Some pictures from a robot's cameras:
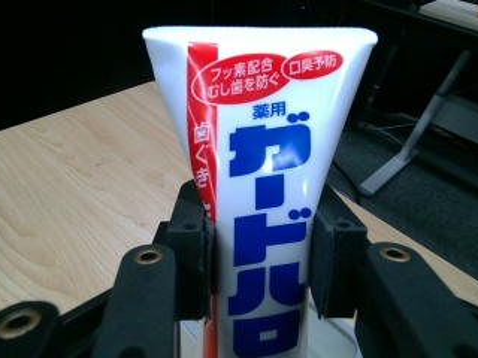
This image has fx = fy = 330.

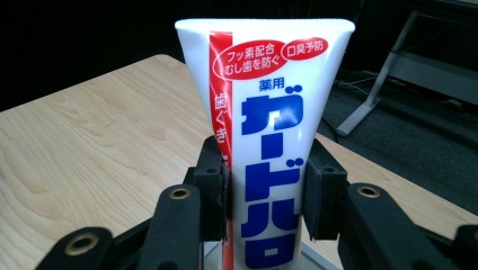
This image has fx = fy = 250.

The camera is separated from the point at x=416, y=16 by 1.242 m.
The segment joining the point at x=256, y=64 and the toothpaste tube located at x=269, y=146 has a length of 0.026 m.
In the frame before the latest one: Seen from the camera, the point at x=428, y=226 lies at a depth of 1.414 m.
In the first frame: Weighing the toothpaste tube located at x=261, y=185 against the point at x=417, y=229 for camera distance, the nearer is the toothpaste tube located at x=261, y=185.
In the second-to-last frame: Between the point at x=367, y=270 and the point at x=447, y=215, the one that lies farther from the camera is the point at x=447, y=215.
